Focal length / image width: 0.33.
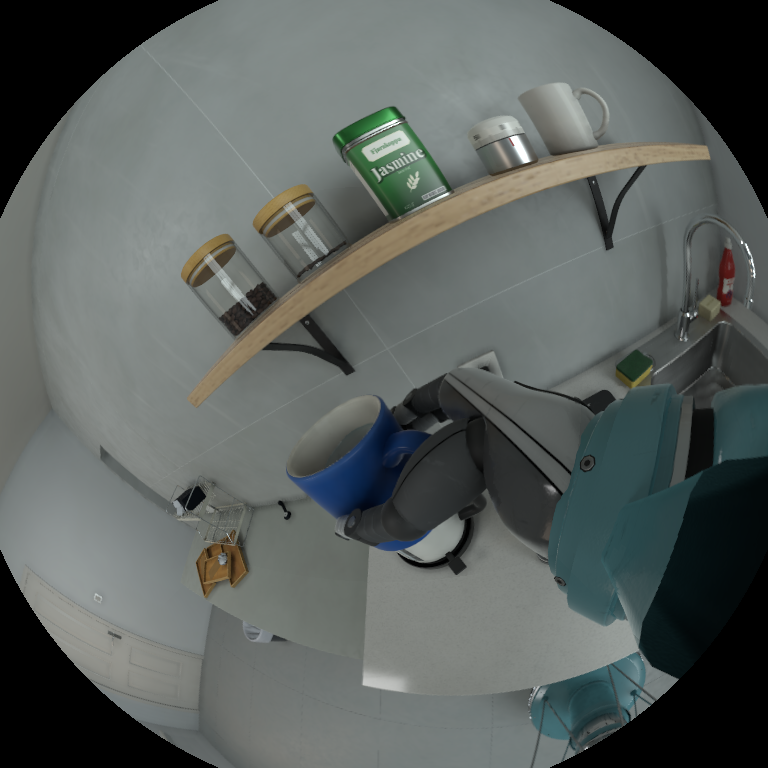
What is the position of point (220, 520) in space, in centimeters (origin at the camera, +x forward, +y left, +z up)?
(114.4, 99.1, -82.7)

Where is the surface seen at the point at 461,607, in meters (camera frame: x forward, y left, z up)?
(0.315, -0.141, -0.406)

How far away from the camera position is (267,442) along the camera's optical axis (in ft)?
2.288

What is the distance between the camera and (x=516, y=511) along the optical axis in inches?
2.17

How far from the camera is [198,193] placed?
0.905ft

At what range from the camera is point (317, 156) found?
26.7 centimetres

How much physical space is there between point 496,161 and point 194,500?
4.835 ft

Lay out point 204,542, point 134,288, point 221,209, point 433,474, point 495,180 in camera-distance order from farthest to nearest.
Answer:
point 204,542 → point 134,288 → point 221,209 → point 495,180 → point 433,474

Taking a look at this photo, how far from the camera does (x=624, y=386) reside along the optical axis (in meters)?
0.399

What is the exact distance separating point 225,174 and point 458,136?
1.272 feet

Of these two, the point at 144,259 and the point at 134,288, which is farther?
the point at 134,288

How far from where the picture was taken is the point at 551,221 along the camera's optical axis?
30.7 cm

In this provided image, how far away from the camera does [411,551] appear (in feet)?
1.171

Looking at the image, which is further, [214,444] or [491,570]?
[214,444]

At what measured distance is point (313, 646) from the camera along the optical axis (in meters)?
0.423

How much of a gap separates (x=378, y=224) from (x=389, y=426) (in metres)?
0.341

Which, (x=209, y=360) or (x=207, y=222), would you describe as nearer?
(x=207, y=222)

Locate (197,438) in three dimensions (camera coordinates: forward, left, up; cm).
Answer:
(72.2, 67.4, -19.7)

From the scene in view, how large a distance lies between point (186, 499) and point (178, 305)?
96.2 cm

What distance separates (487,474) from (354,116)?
18.27 inches

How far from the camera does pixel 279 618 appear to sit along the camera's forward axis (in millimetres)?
535

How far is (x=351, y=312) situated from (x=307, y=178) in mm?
253

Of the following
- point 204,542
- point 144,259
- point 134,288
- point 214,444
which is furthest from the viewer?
point 204,542
